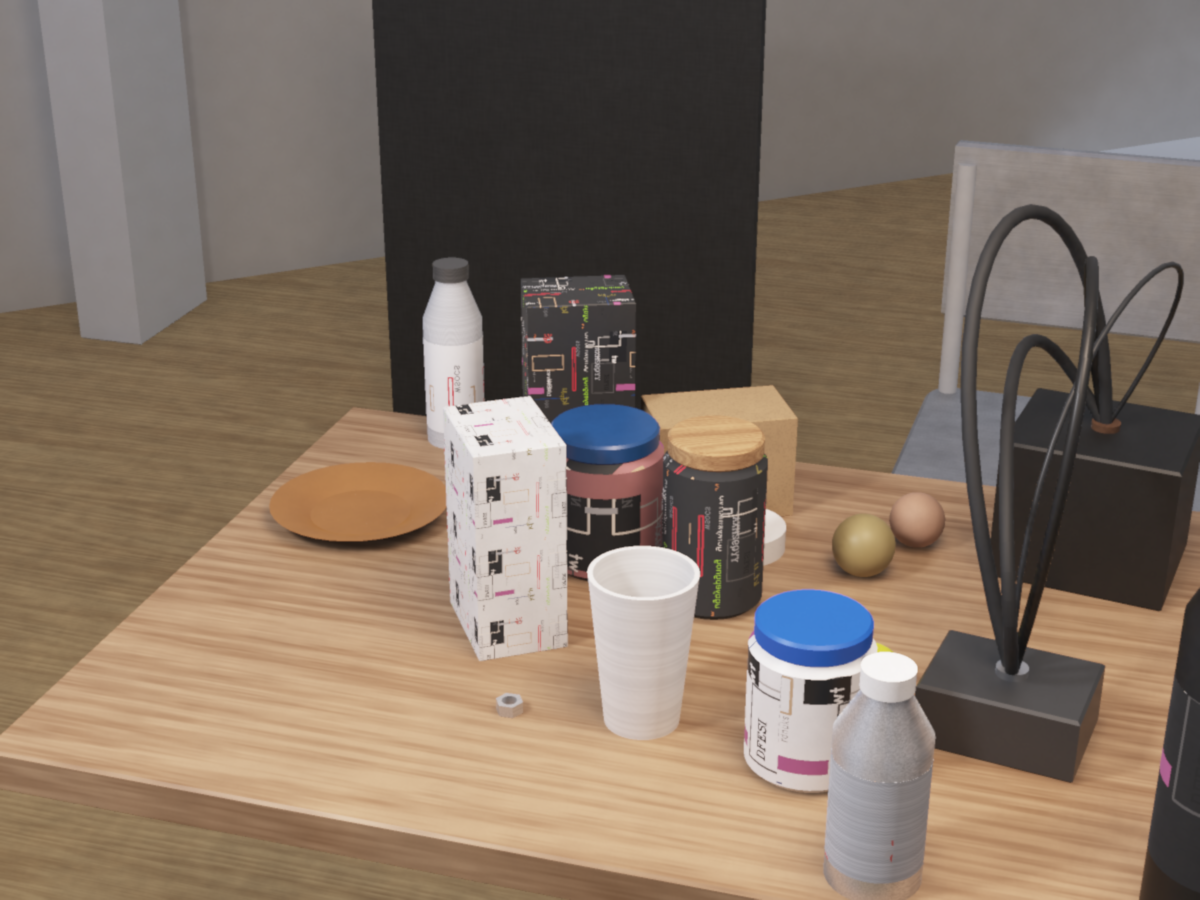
Prompt: Distance from the ball at (x=917, y=519) to the cup at (x=642, y=636) (metres)? Answer in a sentence.
Response: distance from the cup at (x=642, y=636) to the ball at (x=917, y=519) is roughly 0.34 m

Prompt: What's the distance between the nut at (x=509, y=705) and the box at (x=506, y=526) (metres)? Answer in a sentence.
Response: In the real scene, the nut at (x=509, y=705) and the box at (x=506, y=526) are separated by 0.12 m, point to point.

Prompt: How far does the surface at (x=941, y=596) sit from the surface at (x=1008, y=377) (metres)? Answer in a sentence.
Response: Between the surface at (x=1008, y=377) and the surface at (x=941, y=596), the distance is 0.21 m.

Prompt: Compute the depth of the cup at (x=642, y=636) in camera coordinates. (Unit: metres) Answer in a sentence.
Response: The estimated depth of the cup at (x=642, y=636) from the camera is 1.10 m.

Prompt: hey which is further back, the ball at (x=917, y=519) or the surface at (x=462, y=199)
Answer in a sentence.
Response: Comparing how far the ball at (x=917, y=519) and the surface at (x=462, y=199) are from the camera, the farther is the surface at (x=462, y=199).

Prompt: In this picture, how far from the camera is the box at (x=506, y=526) (metres)? Answer in a sentence.
Response: In this image, the depth of the box at (x=506, y=526) is roughly 1.19 m.

Prompt: Which is the far one, the surface at (x=1008, y=377) or the surface at (x=494, y=375)? Answer in a sentence.
Response: Of the surface at (x=1008, y=377) and the surface at (x=494, y=375), the camera is farther from the surface at (x=494, y=375).

